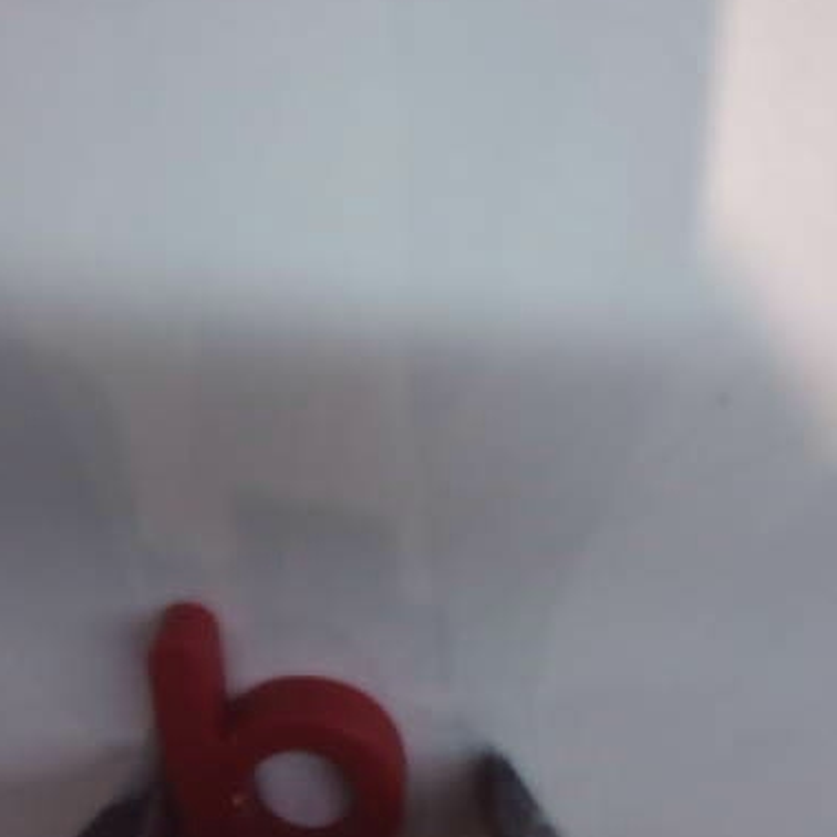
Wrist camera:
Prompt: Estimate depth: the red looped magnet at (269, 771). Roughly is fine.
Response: 4 inches

